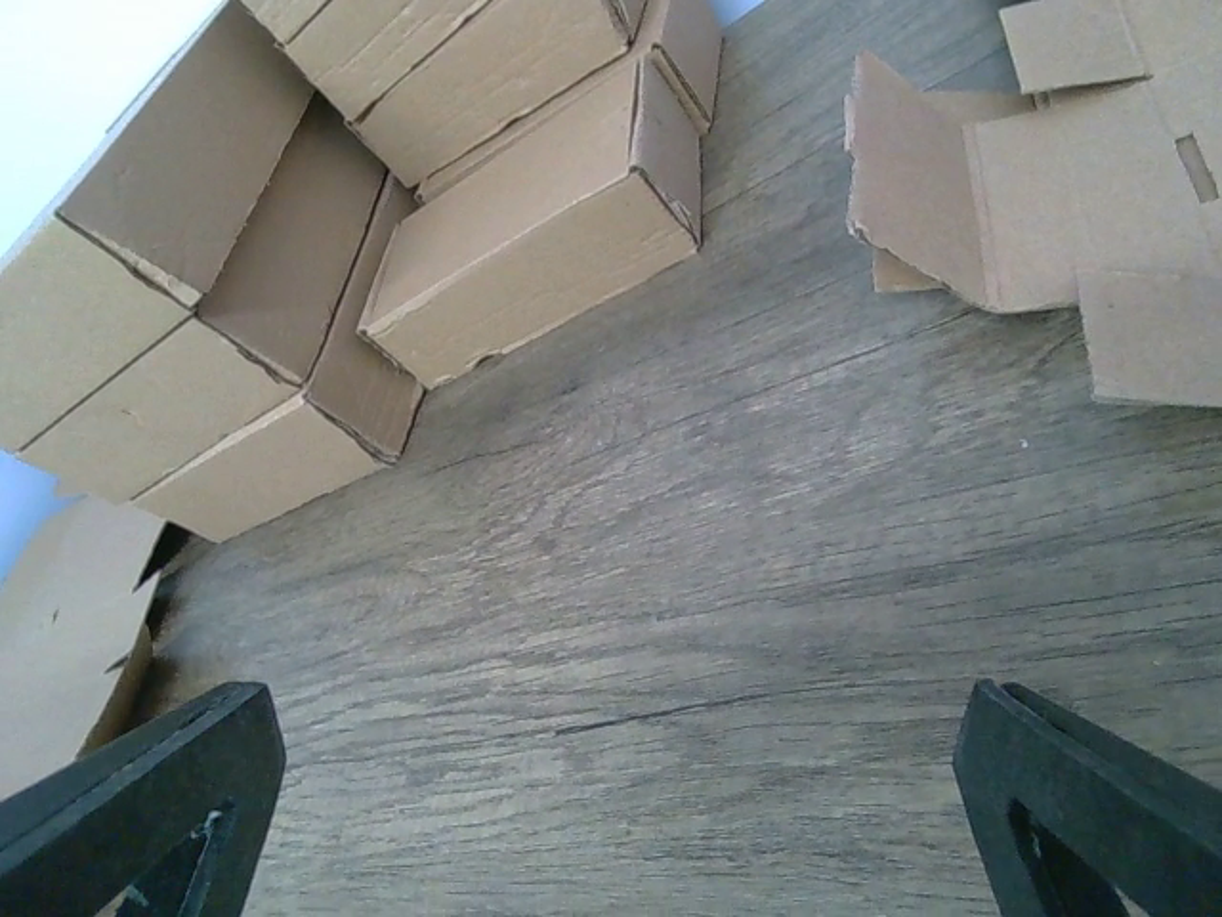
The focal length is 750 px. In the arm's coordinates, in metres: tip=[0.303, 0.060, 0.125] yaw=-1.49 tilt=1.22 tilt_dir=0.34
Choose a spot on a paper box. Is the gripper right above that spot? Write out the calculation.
Paper box: pixel (231, 363)
Spot straight below the gripper: (914, 882)
Gap right in the picture ≈ -0.239 m
Gap up in the picture ≈ 0.230 m
Picture right, in the arm's axes = (cos(yaw), sin(yaw)) = (cos(-1.49), sin(-1.49)) = (0.081, -0.997)
Picture up, in the arm's axes = (-sin(yaw), cos(yaw)) = (0.997, 0.081)
Move = gap right · picture right + gap up · picture up = -0.239 · (0.081, -0.997) + 0.230 · (0.997, 0.081) = (0.210, 0.257) m
New position = tip + move = (0.303, 0.060) + (0.210, 0.257) = (0.513, 0.317) m
Length of the move = √(0.210² + 0.257²) = 0.332 m
Lined up (within 0.02 m)? 0.332 ≥ 0.02, so no
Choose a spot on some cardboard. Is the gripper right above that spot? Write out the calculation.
Cardboard: pixel (125, 253)
Spot straight below the gripper: (914, 882)
Gap right in the picture ≈ -0.218 m
Gap up in the picture ≈ 0.228 m
Picture right, in the arm's axes = (cos(yaw), sin(yaw)) = (cos(-1.49), sin(-1.49)) = (0.081, -0.997)
Picture up, in the arm's axes = (-sin(yaw), cos(yaw)) = (0.997, 0.081)
Move = gap right · picture right + gap up · picture up = -0.218 · (0.081, -0.997) + 0.228 · (0.997, 0.081) = (0.210, 0.236) m
New position = tip + move = (0.303, 0.060) + (0.210, 0.236) = (0.513, 0.296) m
Length of the move = √(0.210² + 0.236²) = 0.316 m
Lined up (within 0.02 m)? 0.316 ≥ 0.02, so no
